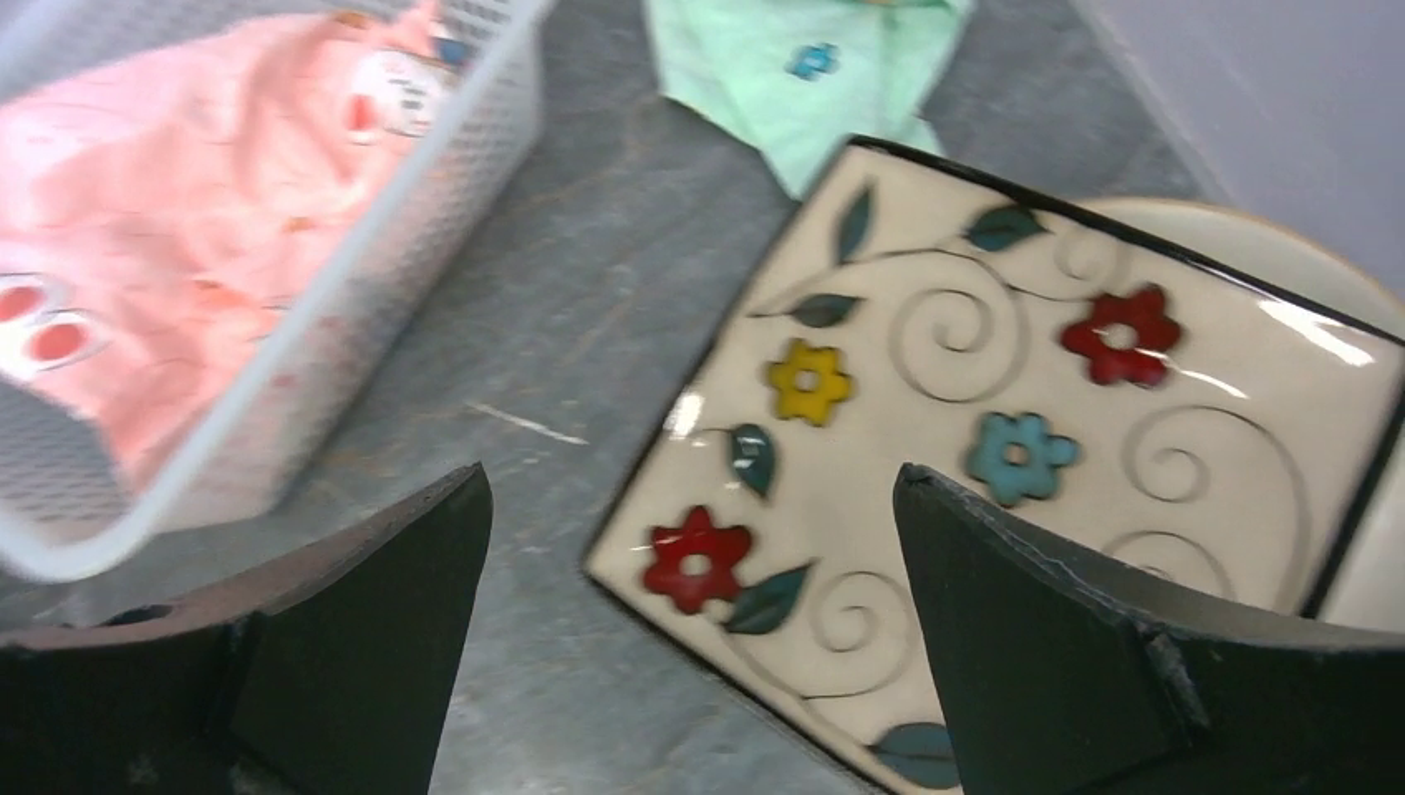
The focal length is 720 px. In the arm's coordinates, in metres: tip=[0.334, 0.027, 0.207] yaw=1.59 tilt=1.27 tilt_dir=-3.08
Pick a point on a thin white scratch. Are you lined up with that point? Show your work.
Thin white scratch: at (481, 406)
Spot straight below the gripper: (742, 570)
Error right in the picture ≈ -0.141 m
Error up in the picture ≈ 0.098 m
Picture right, in the arm's axes = (cos(yaw), sin(yaw)) = (cos(1.59), sin(1.59)) = (-0.019, 1.000)
Picture up, in the arm's axes = (-sin(yaw), cos(yaw)) = (-1.000, -0.019)
Move = error right × picture right + error up × picture up = -0.141 × (-0.019, 1.000) + 0.098 × (-1.000, -0.019) = (-0.095, -0.143) m
New position = tip + move = (0.334, 0.027) + (-0.095, -0.143) = (0.239, -0.116) m
Length of the move = √((-0.095)² + (-0.143)²) = 0.172 m
Lined up (within 0.02 m)? 0.172 ≥ 0.02, so no
